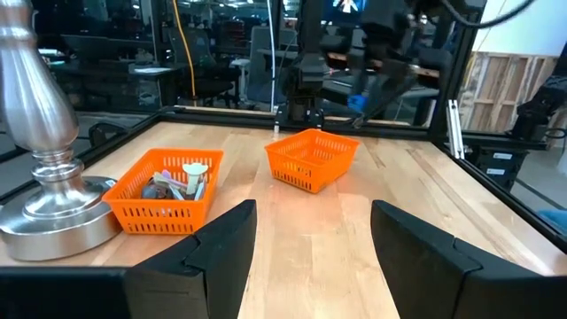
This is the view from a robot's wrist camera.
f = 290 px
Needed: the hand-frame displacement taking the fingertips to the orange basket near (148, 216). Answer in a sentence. It's 17 cm to the left, 12 cm down and 19 cm forward.
